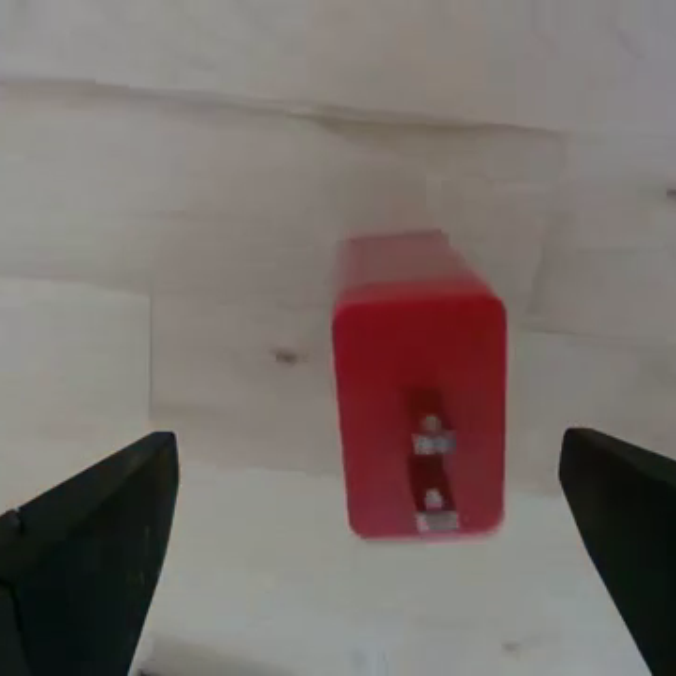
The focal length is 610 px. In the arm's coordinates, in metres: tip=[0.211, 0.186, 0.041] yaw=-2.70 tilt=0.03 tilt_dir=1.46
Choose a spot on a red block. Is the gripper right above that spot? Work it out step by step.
Red block: pixel (419, 384)
Going straight down, the gripper lands at: (367, 450)
Error right in the picture: about 0.007 m
Error up in the picture: about 0.018 m
Picture right, in the arm's axes = (cos(yaw), sin(yaw)) = (cos(-2.70), sin(-2.70)) = (-0.904, -0.427)
Picture up, in the arm's axes = (-sin(yaw), cos(yaw)) = (0.427, -0.904)
Move = error right * picture right + error up * picture up = 0.007 * (-0.904, -0.427) + 0.018 * (0.427, -0.904) = (0.001, -0.019) m
New position = tip + move = (0.211, 0.186) + (0.001, -0.019) = (0.212, 0.167) m
Length of the move = sqrt(0.001^2 + (-0.019)^2) = 0.019 m
Lined up (within 0.02 m)? 0.019 < 0.02, so yes
